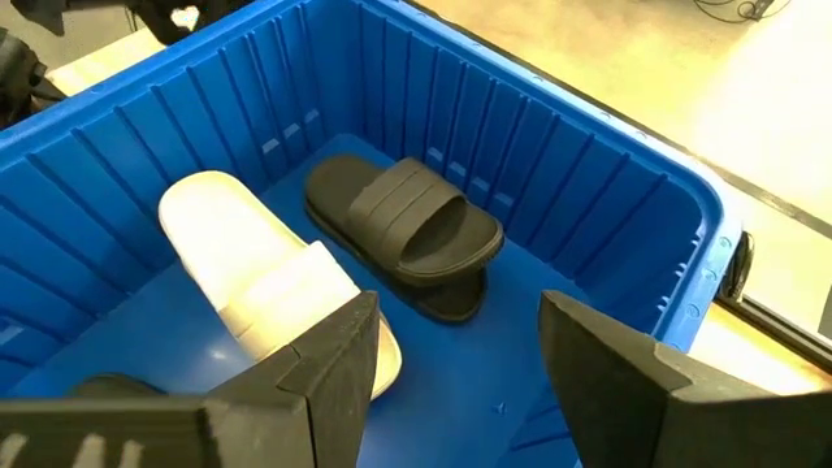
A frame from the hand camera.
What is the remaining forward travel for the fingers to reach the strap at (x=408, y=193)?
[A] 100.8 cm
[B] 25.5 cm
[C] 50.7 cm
[B] 25.5 cm
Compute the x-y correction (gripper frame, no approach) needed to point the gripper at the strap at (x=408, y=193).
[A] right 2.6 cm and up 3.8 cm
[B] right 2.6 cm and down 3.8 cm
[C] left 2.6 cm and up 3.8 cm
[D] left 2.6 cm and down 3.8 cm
[D] left 2.6 cm and down 3.8 cm
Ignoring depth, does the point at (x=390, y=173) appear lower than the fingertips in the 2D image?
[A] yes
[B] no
[B] no
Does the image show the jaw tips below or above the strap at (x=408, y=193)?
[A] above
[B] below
[B] below
